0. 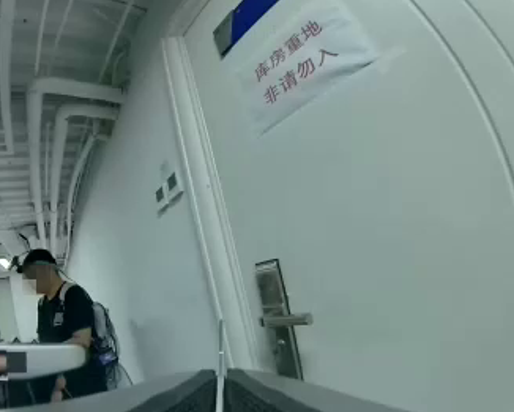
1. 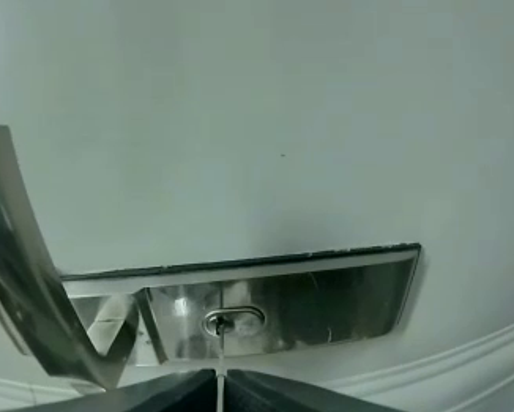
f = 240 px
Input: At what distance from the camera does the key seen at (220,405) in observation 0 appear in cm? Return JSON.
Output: {"value_cm": 7.8}
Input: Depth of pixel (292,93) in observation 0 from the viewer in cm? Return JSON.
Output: {"value_cm": 51.6}
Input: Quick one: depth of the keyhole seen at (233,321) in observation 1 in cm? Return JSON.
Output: {"value_cm": 13.3}
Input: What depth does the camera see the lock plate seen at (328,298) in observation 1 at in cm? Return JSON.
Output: {"value_cm": 13.9}
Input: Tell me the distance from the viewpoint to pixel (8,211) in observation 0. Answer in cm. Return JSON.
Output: {"value_cm": 191.4}
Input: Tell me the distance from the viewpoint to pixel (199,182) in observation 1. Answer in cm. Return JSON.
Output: {"value_cm": 11.9}
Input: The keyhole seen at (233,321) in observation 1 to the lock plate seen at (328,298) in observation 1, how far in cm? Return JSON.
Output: {"value_cm": 6.2}
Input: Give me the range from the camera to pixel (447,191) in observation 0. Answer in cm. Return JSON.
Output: {"value_cm": 32.8}
